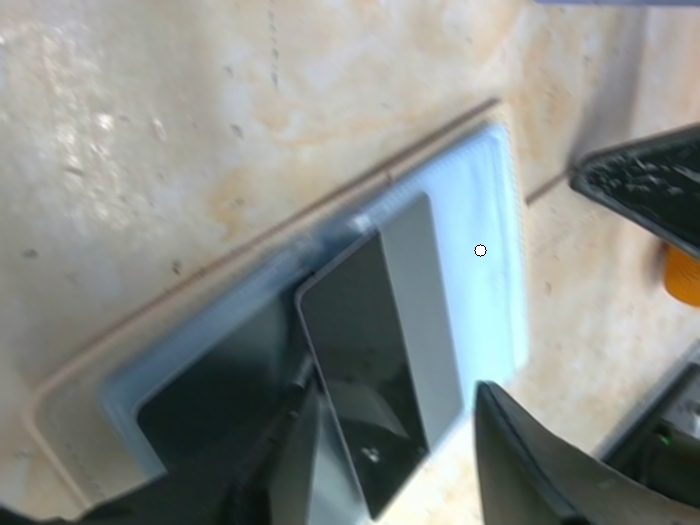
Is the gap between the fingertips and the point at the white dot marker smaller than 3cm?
nope

